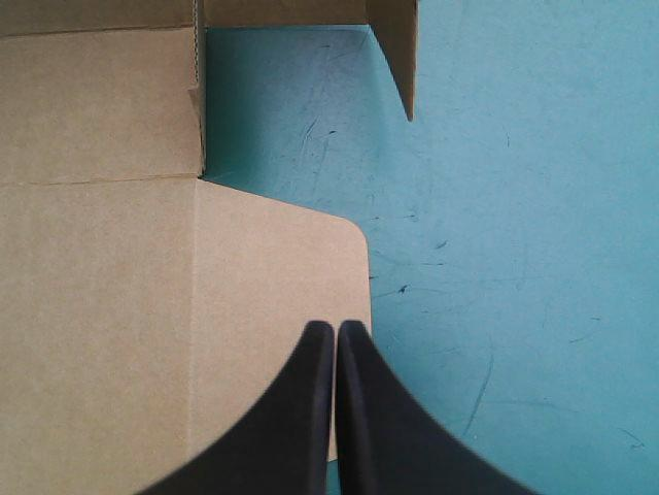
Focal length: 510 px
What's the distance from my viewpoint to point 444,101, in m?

0.302 m

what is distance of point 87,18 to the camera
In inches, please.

12.3 in

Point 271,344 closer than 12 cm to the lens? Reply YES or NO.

NO

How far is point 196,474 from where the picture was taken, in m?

0.062 m

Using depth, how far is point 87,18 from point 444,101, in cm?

22.2 cm

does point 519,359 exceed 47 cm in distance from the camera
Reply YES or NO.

NO

